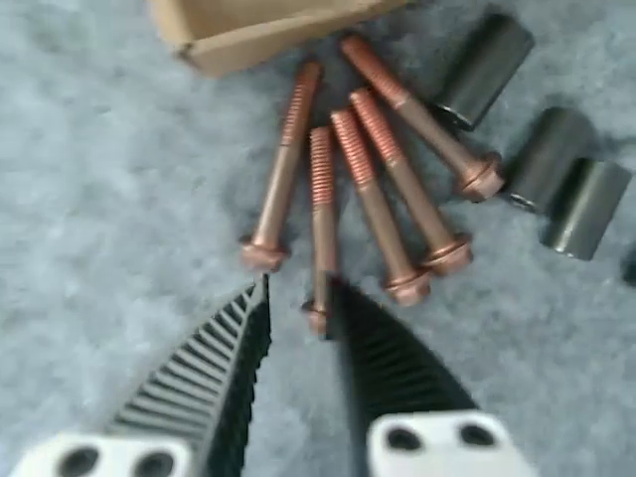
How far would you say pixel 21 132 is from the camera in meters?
0.162

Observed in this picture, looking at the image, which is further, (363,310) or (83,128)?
(83,128)

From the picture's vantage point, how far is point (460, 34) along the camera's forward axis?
15.3 centimetres

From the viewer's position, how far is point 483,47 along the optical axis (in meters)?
0.144

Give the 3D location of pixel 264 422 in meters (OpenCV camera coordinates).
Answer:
(-0.022, 0.075, 0.184)

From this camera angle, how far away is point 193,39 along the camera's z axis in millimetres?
115

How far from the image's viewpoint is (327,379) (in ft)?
0.590

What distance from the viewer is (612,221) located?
6.55 inches

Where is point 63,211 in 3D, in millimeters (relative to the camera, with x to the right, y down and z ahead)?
(-95, -11, 167)

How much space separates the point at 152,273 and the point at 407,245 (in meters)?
0.098

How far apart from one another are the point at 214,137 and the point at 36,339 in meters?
0.107

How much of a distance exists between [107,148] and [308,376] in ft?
0.376

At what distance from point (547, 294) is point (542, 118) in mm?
66

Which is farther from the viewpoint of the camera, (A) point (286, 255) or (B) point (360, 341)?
(A) point (286, 255)

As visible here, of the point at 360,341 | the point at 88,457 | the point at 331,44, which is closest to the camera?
the point at 88,457

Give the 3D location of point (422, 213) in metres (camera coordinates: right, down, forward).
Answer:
(0.037, -0.010, 0.157)

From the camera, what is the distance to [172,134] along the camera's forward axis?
161 millimetres

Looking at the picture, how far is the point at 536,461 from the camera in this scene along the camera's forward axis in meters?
0.187

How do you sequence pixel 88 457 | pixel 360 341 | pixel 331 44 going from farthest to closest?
pixel 331 44 → pixel 360 341 → pixel 88 457

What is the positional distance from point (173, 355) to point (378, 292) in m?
0.093

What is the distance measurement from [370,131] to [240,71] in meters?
0.050

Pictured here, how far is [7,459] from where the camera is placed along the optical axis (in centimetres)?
18.8
